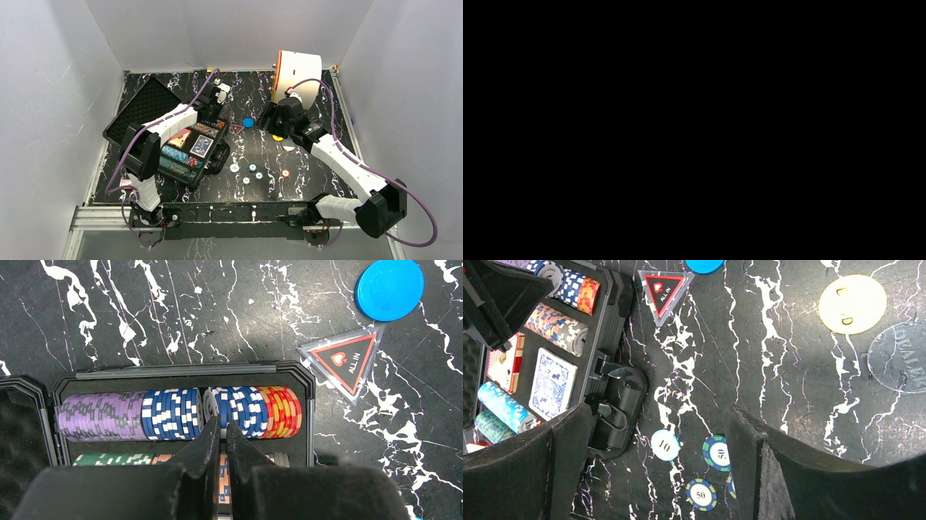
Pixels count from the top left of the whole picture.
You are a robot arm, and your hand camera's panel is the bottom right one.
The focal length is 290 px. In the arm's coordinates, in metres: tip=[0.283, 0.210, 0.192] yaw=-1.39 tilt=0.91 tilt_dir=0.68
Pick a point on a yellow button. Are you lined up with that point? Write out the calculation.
Yellow button: pixel (852, 304)
Spot straight below the gripper: (751, 377)
Gap right in the image ≈ 0.088 m
Gap up in the image ≈ 0.067 m
Image right, in the arm's axes = (cos(yaw), sin(yaw)) = (cos(-1.39), sin(-1.39)) = (0.180, -0.984)
Image up, in the arm's axes = (-sin(yaw), cos(yaw)) = (0.984, 0.180)
Move = gap right * image right + gap up * image up = 0.088 * (0.180, -0.984) + 0.067 * (0.984, 0.180) = (0.082, -0.075) m
New position = tip + move = (0.283, 0.210) + (0.082, -0.075) = (0.365, 0.135) m
Length of the move = sqrt(0.082^2 + (-0.075)^2) = 0.111 m
Lined up (within 0.02 m)? 0.111 >= 0.02, so no
